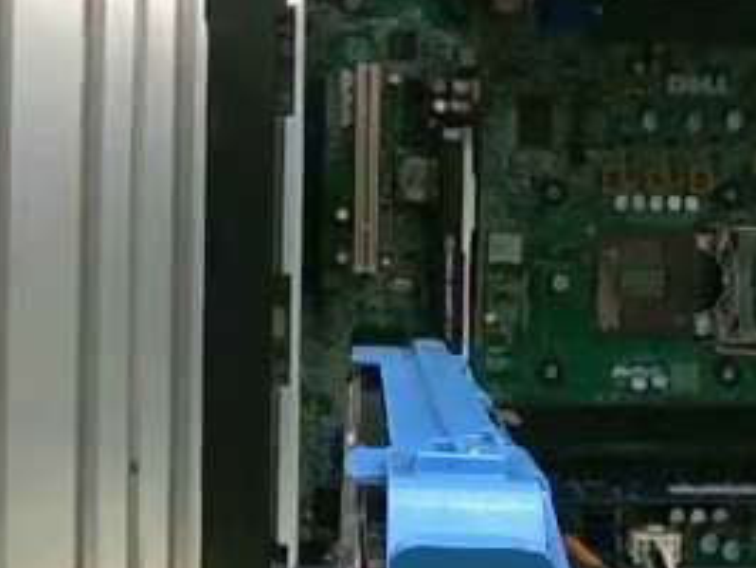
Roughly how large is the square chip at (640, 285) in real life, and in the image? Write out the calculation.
Physical size ≈ 5.0 cm
Edge pixels: (598, 285), (717, 285)
Apparent size = 717 - 598 = 119 px
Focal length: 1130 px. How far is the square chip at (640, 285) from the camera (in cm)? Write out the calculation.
Distance from the camera = focal length · physical size / apparent size = 1130 · 5.0 / 119 = 47.5 cm
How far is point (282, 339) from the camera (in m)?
0.315
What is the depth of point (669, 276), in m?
0.468
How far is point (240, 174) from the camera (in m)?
0.312
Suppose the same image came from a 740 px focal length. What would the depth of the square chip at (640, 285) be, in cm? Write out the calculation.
Distance from the camera = focal length · physical size / apparent size = 740 · 5.0 / 119 = 31.1 cm
